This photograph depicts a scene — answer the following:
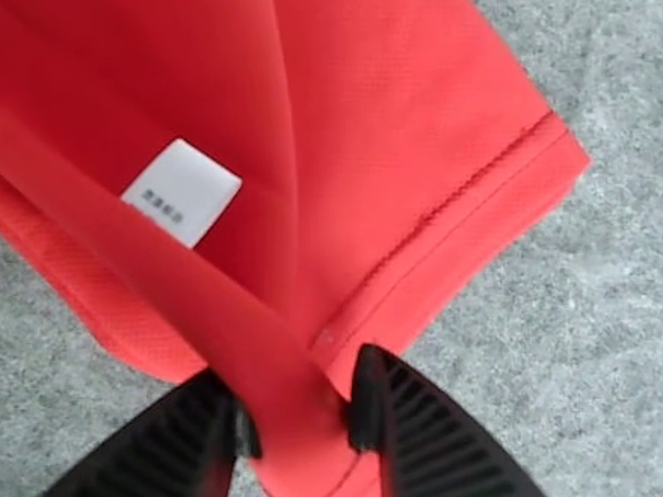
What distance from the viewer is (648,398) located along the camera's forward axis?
21.2 centimetres

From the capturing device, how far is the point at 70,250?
0.158 metres

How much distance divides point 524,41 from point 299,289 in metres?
0.099

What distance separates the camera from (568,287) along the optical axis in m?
0.205

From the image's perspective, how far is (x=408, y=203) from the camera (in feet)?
0.590

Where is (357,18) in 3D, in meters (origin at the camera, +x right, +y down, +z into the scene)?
(0.007, -0.060, 0.177)

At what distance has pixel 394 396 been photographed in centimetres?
11.0

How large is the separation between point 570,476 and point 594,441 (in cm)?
1.3

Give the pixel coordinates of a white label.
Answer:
[183, 191]

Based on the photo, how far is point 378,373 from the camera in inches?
4.63

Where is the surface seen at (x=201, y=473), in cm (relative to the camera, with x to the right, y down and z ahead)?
(-1.8, 3.1, 9.5)

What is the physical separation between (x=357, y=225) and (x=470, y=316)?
0.048m

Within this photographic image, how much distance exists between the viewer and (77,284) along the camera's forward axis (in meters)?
0.158

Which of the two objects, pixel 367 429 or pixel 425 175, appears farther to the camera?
pixel 425 175

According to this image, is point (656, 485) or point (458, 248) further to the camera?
point (656, 485)

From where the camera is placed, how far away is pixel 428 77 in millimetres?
180

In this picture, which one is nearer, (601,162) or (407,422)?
(407,422)

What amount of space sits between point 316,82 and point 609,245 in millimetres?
103
